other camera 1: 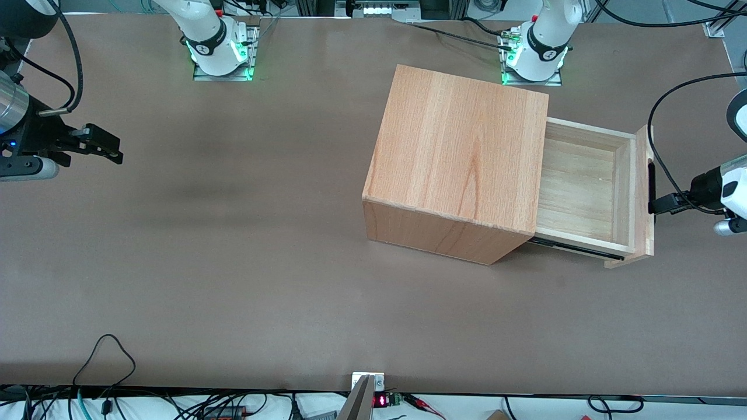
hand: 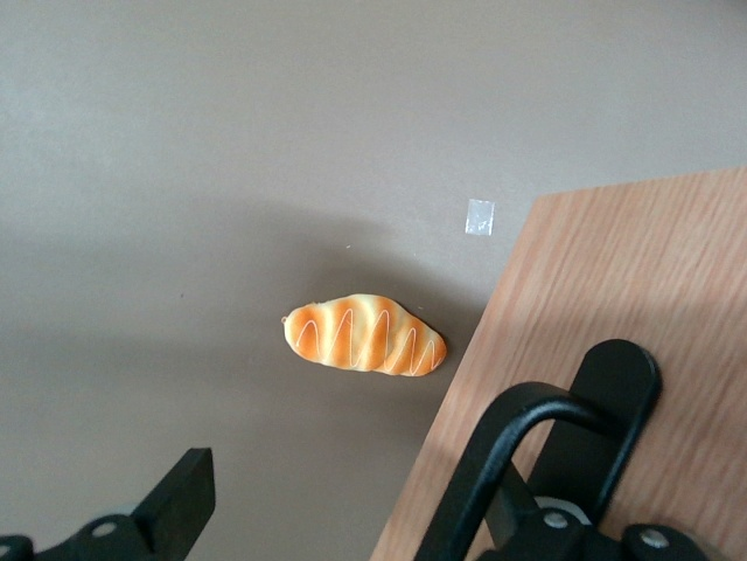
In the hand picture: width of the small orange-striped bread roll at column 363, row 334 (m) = 0.060
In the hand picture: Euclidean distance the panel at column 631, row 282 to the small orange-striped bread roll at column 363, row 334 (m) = 0.221
